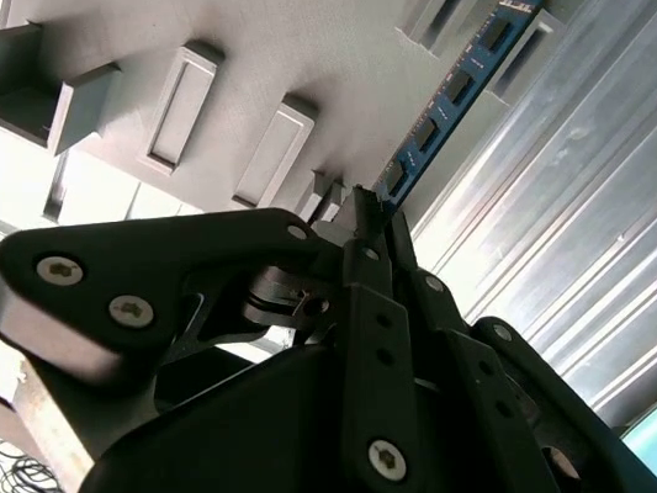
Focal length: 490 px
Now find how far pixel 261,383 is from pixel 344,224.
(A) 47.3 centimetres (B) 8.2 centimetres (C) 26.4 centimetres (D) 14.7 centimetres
B
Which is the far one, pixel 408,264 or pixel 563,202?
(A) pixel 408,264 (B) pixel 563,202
B
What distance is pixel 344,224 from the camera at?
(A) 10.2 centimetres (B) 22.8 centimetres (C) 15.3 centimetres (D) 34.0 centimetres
C
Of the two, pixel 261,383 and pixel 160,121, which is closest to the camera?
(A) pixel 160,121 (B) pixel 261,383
B
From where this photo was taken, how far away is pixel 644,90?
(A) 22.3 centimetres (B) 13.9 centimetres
A
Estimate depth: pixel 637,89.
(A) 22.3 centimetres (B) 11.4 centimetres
A
